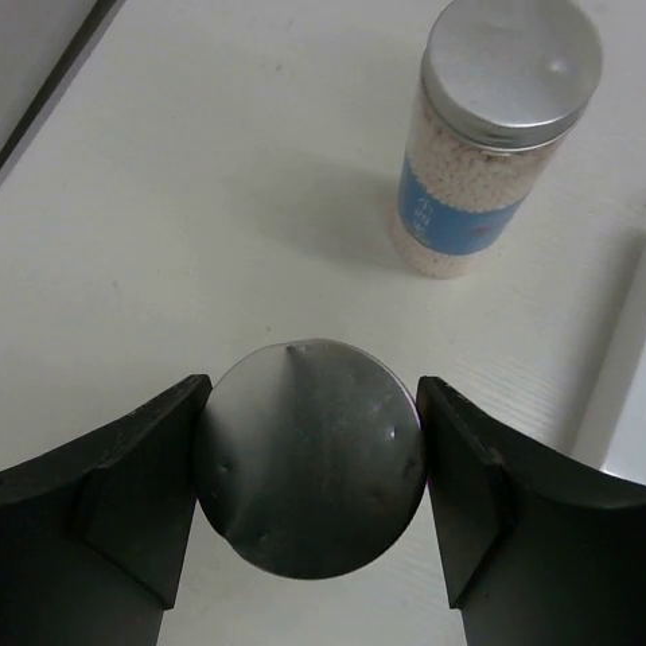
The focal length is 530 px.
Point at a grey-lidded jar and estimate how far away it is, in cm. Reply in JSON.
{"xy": [509, 66], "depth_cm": 16.8}
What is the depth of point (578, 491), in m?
0.067
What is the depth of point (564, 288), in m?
0.306
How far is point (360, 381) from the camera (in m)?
0.118
